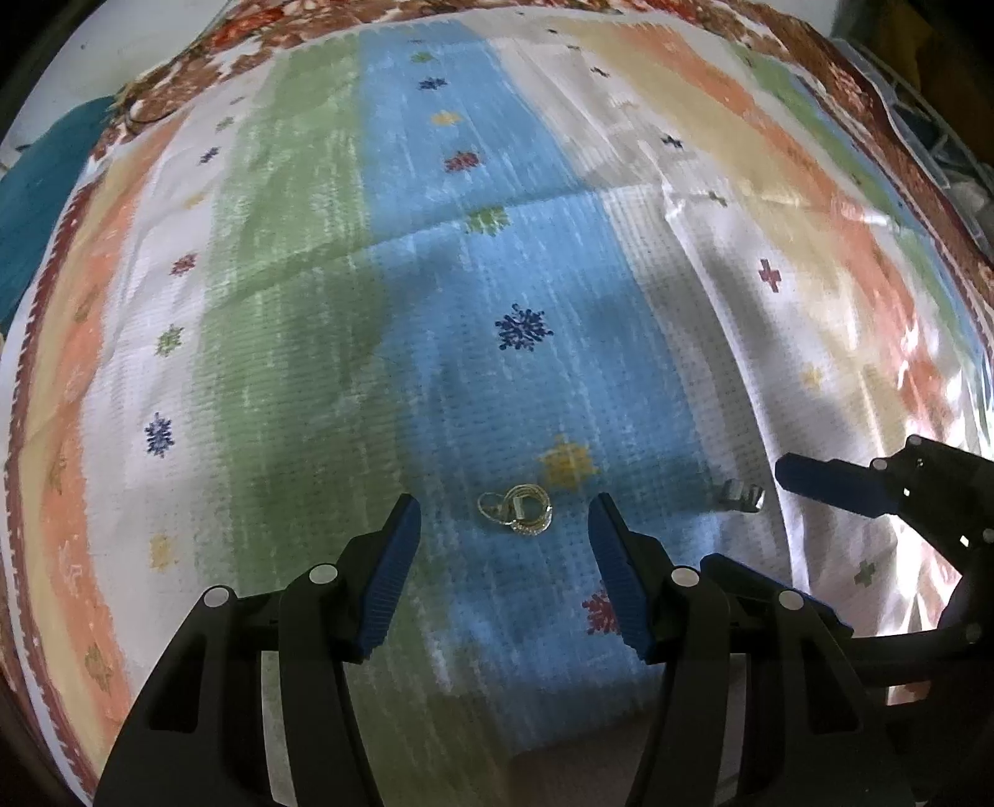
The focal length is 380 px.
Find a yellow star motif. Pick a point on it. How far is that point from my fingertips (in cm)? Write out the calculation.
Where the fingertips would meet: pixel (502, 509), depth ≈ 13.1 cm
Yellow star motif: pixel (567, 464), depth ≈ 14.2 cm
Forward = object depth − fingertip depth = 14.2 − 13.1 = 1.1 cm
Right of the fingertips ≈ 2.4 cm
Down from the fingertips ≈ -1.4 cm
Total distance = √(forward² + right² + down²) = √(1.1² + 2.4² + (-1.4)²) = 3.0 cm
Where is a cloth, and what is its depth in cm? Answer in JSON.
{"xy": [460, 256], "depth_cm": 16.4}
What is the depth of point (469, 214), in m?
0.17
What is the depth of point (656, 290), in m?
0.16
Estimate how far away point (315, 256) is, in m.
0.17
